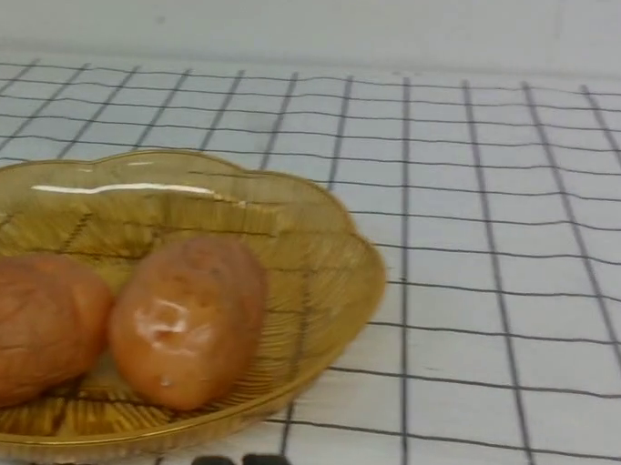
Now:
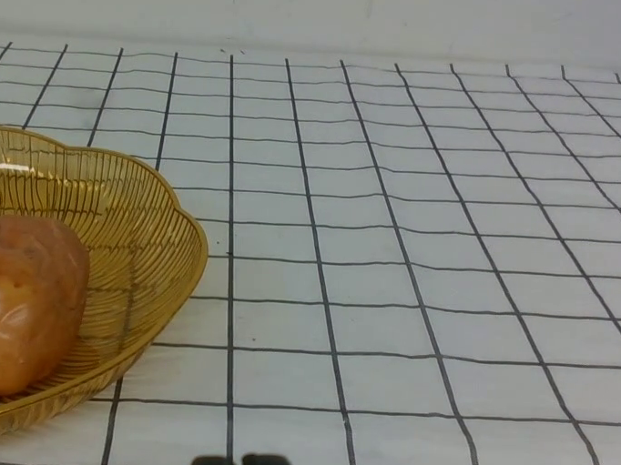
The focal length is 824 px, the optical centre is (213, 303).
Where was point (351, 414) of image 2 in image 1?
[535, 453]
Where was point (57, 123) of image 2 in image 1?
[232, 146]
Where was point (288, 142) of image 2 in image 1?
[466, 166]
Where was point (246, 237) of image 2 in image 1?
[421, 263]
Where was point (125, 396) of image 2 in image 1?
[297, 418]
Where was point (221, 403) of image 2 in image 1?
[395, 432]
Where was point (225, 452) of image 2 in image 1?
out of view
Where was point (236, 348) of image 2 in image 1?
[411, 377]
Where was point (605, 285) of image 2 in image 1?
out of view
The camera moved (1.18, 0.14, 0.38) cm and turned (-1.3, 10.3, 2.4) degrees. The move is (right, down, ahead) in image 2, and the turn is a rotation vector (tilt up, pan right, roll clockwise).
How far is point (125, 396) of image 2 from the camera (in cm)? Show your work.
Match in image 1: (297, 418)
Lens distortion: small
Without the rotation = (297, 418) rotated by (1.3, -10.3, -2.4) degrees = (153, 398)
Parallax in x = 153 - 125 = 28 px
Pixels from centre = 153 - 213 = -60 px
Depth = (focal length * move right - pixels from centre * move ahead) / parallax = (824 * 1.18 - (-60) * 0.38) / 28 = (972.32 - (-22.8)) / 28 = 995.12 / 28 = 35.5 cm
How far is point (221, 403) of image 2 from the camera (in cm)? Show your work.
Match in image 1: (395, 432)
Lens distortion: small
Without the rotation = (395, 432) rotated by (1.3, -10.3, -2.4) degrees = (248, 406)
Parallax in x = 248 - 221 = 27 px
Pixels from centre = 248 - 213 = 35 px
Depth = (focal length * move right - pixels from centre * move ahead) / parallax = (824 * 1.18 - 35 * 0.38) / 27 = (972.32 - 13.3) / 27 = 959.02 / 27 = 35.5 cm
